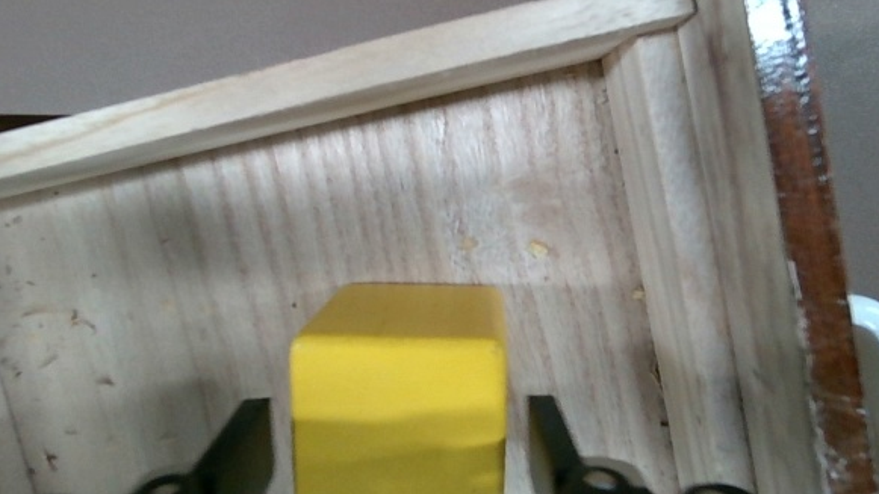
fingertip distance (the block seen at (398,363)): 0.039 m.
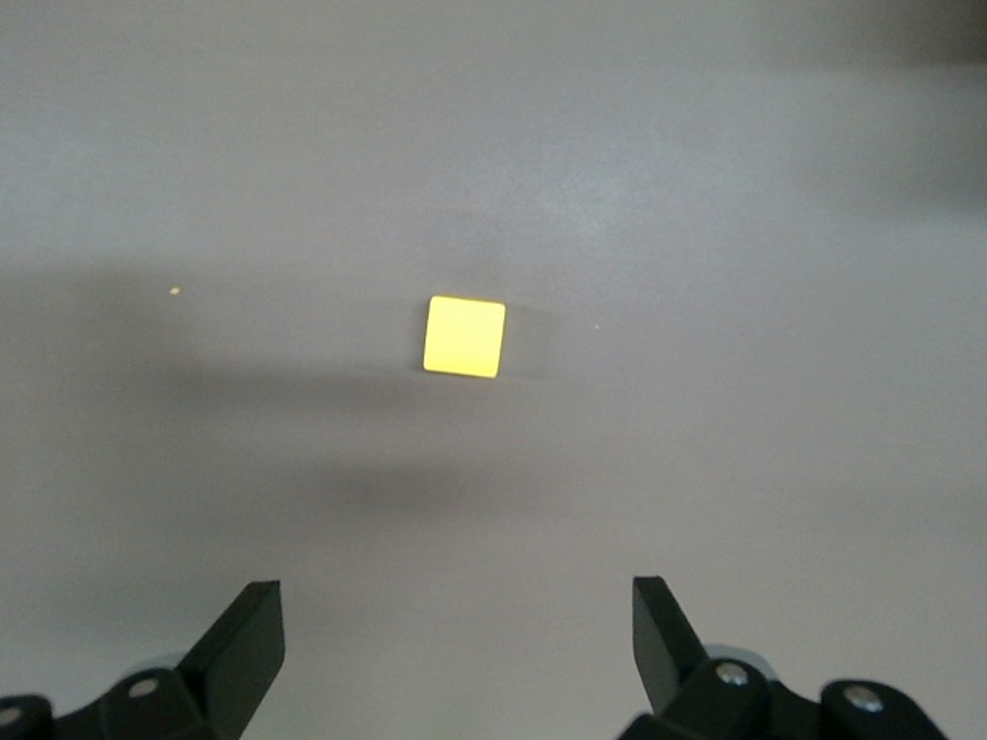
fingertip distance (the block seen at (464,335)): 0.247 m.
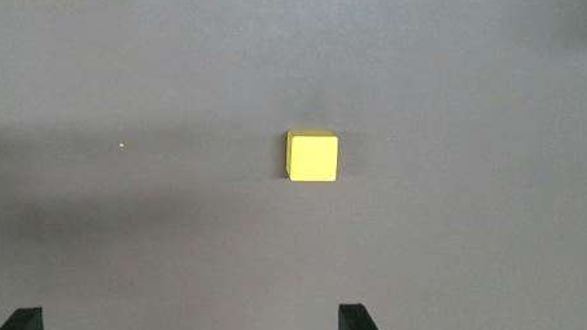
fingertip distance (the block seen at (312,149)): 0.401 m.
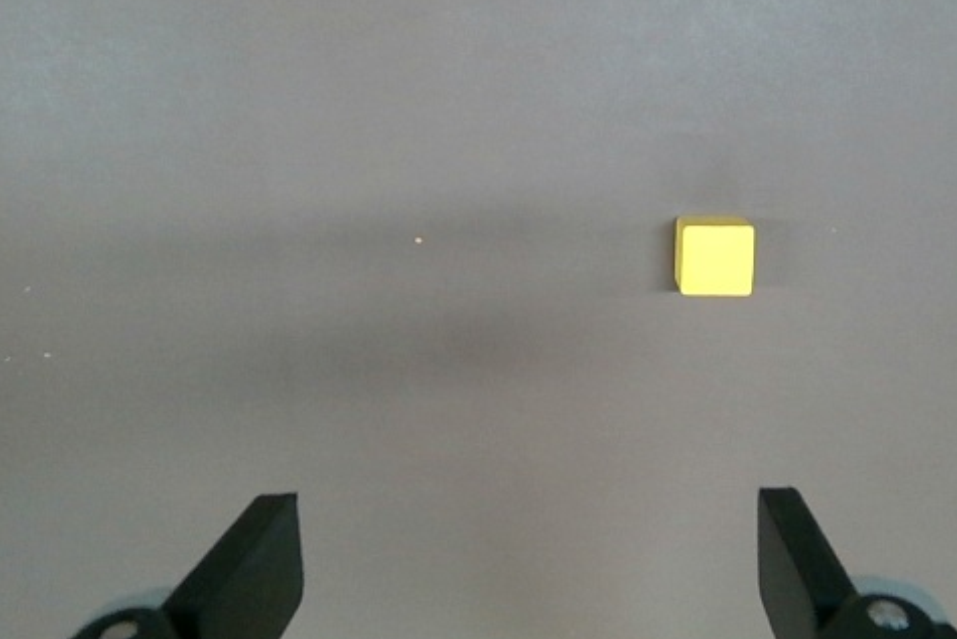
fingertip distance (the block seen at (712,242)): 0.399 m.
